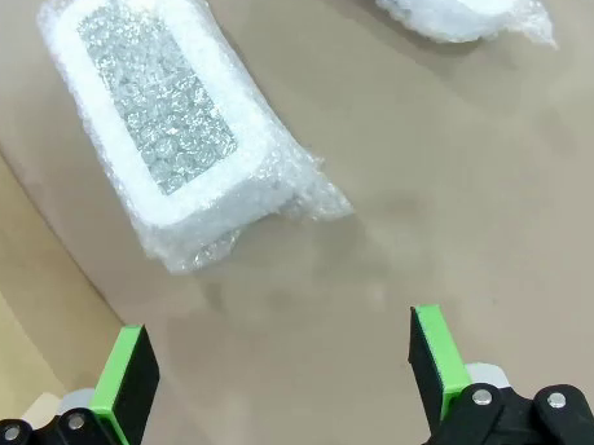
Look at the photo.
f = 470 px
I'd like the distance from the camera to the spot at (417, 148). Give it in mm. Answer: roughly 246 millimeters
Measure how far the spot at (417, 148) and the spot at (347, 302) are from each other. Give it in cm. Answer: roughly 9.0 centimeters
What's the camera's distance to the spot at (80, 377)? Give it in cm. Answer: roughly 19.0 centimeters
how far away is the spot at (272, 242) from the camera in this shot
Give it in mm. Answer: roughly 252 millimeters
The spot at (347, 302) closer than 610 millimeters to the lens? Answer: yes
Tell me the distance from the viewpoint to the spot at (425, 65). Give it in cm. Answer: roughly 24.7 centimeters
